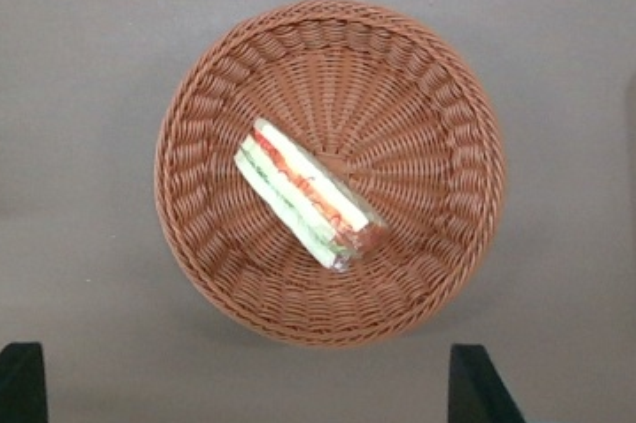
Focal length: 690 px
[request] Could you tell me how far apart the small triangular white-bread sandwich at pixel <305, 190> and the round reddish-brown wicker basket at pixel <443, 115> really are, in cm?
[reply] 15.4
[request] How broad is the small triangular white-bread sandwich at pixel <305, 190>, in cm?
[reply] 5.2
